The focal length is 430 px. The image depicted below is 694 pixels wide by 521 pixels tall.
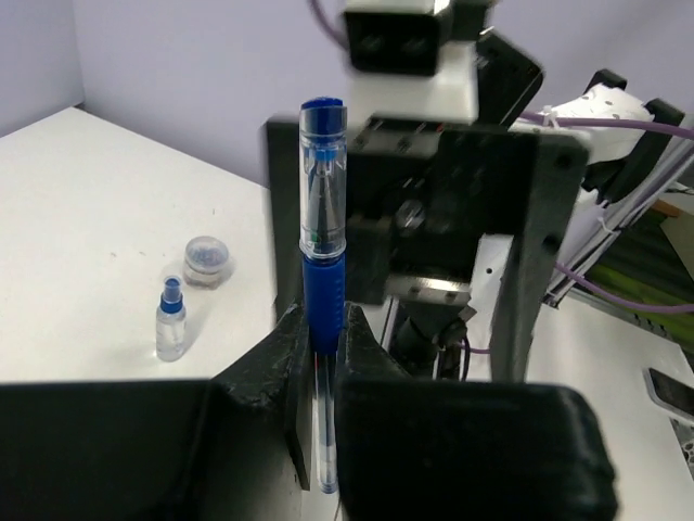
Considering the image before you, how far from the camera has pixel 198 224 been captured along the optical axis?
0.694m

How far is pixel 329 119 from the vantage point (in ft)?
0.272

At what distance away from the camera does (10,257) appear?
54.3 cm

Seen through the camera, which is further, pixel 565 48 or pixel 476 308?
pixel 565 48

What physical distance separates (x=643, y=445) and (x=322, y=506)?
522 mm

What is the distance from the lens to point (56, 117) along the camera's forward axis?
0.776 meters

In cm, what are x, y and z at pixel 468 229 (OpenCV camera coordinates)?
(5.9, -1.7, 20.6)

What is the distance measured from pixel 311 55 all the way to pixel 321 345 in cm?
67.9

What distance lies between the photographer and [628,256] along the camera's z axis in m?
2.875

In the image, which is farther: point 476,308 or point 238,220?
point 238,220

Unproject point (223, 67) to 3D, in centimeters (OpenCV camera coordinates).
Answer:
(-21.5, -34.3, 73.9)

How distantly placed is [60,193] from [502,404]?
77.3cm

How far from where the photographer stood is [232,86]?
0.757 metres

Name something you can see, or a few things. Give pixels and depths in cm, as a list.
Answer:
- small blue-capped bottle (170,322): 46.1 cm
- translucent round roll (206,261): 57.8 cm

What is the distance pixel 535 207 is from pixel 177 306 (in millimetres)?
384

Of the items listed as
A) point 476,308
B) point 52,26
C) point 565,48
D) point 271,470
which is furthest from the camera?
point 52,26

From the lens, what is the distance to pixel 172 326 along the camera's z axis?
0.466m

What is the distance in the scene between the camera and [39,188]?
0.642 metres
